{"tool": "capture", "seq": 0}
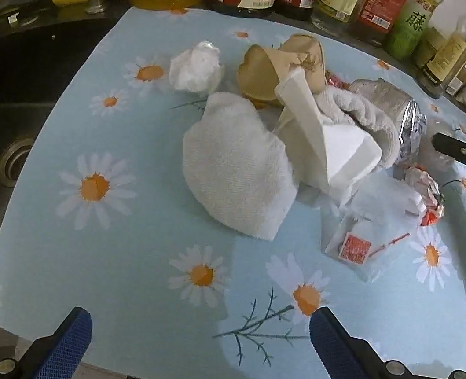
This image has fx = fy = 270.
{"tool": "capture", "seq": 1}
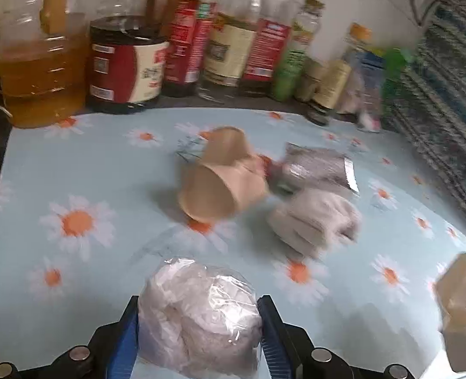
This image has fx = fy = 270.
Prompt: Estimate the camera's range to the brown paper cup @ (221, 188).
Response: It's about 20.0 cm away.

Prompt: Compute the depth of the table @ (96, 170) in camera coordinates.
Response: Around 23.9 cm.

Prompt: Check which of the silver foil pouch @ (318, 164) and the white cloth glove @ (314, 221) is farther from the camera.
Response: The silver foil pouch is the more distant one.

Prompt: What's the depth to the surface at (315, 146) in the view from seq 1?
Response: The camera is 40.2 cm from the surface at (315, 146) in the view from seq 1.

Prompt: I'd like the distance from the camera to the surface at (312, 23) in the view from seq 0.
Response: It's roughly 35.7 cm from the lens.

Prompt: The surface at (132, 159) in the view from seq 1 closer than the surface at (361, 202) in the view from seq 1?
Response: yep

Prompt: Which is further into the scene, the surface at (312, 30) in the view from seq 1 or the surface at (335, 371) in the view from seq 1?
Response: The surface at (312, 30) in the view from seq 1 is the farther one.

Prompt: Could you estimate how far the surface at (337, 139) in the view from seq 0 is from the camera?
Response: Close to 15.6 cm.

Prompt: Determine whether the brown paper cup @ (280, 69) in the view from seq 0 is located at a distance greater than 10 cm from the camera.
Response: yep

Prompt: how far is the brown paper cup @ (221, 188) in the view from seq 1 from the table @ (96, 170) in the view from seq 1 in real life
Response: About 13.0 cm apart.

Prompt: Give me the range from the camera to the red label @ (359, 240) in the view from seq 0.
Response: It's about 17.5 cm away.

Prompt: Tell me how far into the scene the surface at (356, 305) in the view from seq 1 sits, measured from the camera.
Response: Estimated at 22.4 cm.

